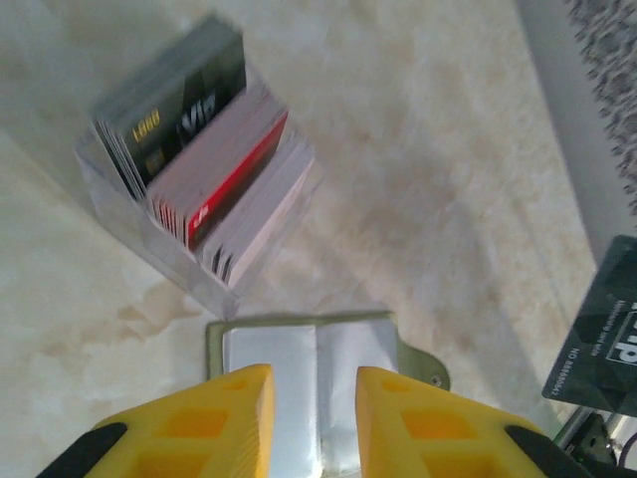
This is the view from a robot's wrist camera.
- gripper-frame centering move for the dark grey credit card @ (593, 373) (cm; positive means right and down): [13, 6]
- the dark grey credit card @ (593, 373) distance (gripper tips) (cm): 16
